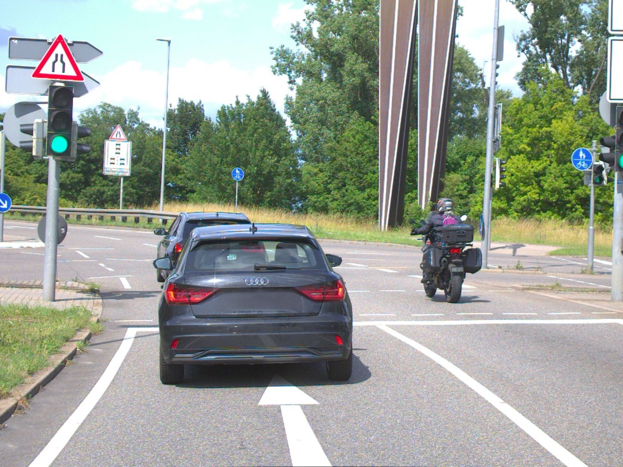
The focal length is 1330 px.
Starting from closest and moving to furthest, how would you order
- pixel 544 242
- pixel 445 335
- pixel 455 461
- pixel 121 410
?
pixel 455 461 < pixel 121 410 < pixel 445 335 < pixel 544 242

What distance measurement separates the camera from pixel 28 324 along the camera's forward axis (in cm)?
1594

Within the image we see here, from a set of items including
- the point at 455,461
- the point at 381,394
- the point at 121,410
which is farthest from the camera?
the point at 381,394

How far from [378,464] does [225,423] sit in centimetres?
188

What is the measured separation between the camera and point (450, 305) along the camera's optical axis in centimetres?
2107

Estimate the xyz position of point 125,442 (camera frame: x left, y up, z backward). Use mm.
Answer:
(1243, -1390, -8944)

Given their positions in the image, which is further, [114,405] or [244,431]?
[114,405]

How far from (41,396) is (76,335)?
417 cm

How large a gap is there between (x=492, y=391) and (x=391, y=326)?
19.8 ft

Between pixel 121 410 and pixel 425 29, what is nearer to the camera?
pixel 121 410

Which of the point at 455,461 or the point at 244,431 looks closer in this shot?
the point at 455,461

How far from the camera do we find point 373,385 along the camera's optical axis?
11748 mm

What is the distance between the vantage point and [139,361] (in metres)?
13.7

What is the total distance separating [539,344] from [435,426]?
19.0 feet

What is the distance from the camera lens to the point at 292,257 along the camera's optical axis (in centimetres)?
1228

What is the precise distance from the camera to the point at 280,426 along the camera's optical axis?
9.63m

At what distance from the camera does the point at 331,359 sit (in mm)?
11200

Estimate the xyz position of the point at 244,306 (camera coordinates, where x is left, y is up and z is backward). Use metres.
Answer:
(0.57, -0.62, -11.31)

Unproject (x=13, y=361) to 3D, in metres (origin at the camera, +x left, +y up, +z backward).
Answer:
(2.70, -1.15, -12.10)

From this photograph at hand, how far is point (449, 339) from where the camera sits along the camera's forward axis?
15.8 metres

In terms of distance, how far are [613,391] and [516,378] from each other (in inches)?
38.9

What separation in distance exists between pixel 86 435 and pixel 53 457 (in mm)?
829

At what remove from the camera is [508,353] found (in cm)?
1428
